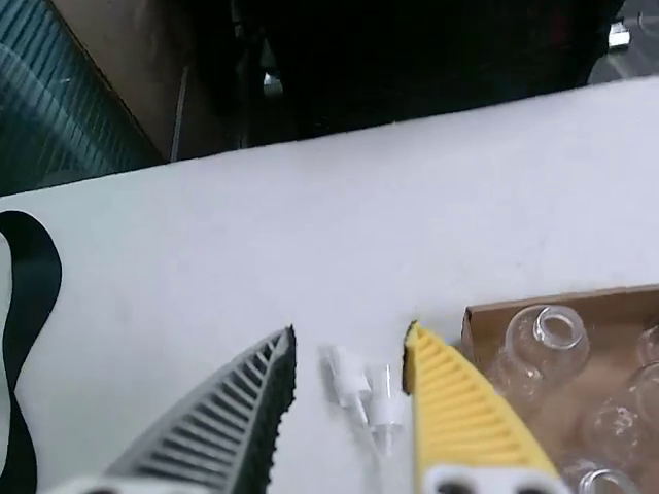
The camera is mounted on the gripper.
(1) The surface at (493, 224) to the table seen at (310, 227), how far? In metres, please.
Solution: roughly 0.137 m
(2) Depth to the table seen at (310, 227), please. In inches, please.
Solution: roughly 14.2 in
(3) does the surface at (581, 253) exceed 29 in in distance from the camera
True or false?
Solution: false
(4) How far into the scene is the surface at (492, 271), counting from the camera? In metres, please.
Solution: roughly 0.331 m
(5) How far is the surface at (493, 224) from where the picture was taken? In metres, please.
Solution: roughly 0.346 m
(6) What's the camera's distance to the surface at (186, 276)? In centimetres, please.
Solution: roughly 35.2 cm
